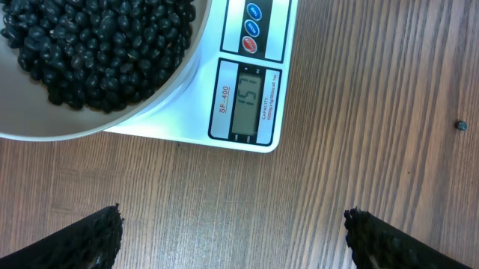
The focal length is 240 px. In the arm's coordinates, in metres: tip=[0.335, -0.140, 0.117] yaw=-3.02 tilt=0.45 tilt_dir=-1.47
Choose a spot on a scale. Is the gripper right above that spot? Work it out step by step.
Scale: pixel (225, 113)
Where the gripper would land: (238, 172)
Error right in the image ≈ -0.011 m
Error up in the image ≈ 0.052 m
Image right, in the arm's axes = (cos(yaw), sin(yaw)) = (cos(-3.02), sin(-3.02)) = (-0.993, -0.121)
Image up, in the arm's axes = (-sin(yaw), cos(yaw)) = (0.121, -0.993)
Move = error right × image right + error up × image up = -0.011 × (-0.993, -0.121) + 0.052 × (0.121, -0.993) = (0.017, -0.050) m
Target = tip + move = (0.335, -0.140) + (0.017, -0.050) = (0.352, -0.190) m
Distance to move = √(0.017² + (-0.050)²) = 0.053 m
Lined up (within 0.02 m)? 0.053 ≥ 0.02, so no
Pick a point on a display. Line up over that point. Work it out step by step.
Display: pixel (245, 119)
Where the gripper would land: (238, 172)
Error right in the image ≈ 0.006 m
Error up in the image ≈ 0.047 m
Image right, in the arm's axes = (cos(yaw), sin(yaw)) = (cos(-3.02), sin(-3.02)) = (-0.993, -0.121)
Image up, in the arm's axes = (-sin(yaw), cos(yaw)) = (0.121, -0.993)
Move = error right × image right + error up × image up = 0.006 × (-0.993, -0.121) + 0.047 × (0.121, -0.993) = (0.000, -0.047) m
Target = tip + move = (0.335, -0.140) + (0.000, -0.047) = (0.335, -0.187) m
Distance to move = √(0.000² + (-0.047)²) = 0.047 m
Already lined up (within 0.02 m)? 0.047 ≥ 0.02, so no
